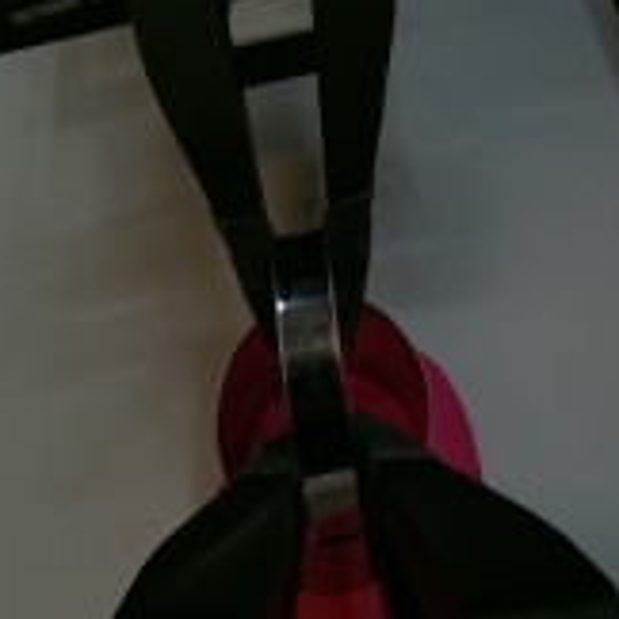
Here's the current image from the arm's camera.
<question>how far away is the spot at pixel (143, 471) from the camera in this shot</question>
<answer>About 19.8 centimetres</answer>
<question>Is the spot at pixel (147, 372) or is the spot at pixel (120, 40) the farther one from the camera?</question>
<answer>The spot at pixel (120, 40)</answer>
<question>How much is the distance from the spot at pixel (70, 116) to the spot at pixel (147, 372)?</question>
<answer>About 11.3 centimetres</answer>
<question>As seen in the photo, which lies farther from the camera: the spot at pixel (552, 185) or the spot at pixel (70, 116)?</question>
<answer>The spot at pixel (70, 116)</answer>
